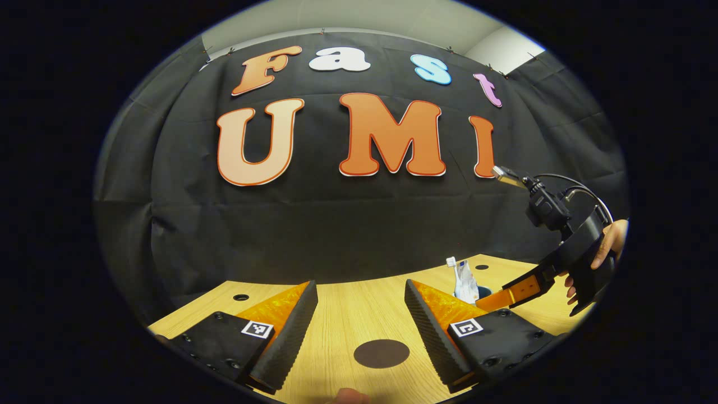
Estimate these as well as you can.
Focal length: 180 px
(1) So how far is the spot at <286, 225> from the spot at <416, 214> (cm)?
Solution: 44.4 cm.
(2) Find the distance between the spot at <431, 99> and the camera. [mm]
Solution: 567 mm.
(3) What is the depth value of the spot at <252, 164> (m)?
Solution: 0.476 m.
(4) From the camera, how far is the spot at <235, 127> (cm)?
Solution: 45.4 cm.
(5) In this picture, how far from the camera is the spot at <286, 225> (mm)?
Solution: 529 mm.
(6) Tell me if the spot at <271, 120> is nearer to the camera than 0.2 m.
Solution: No.
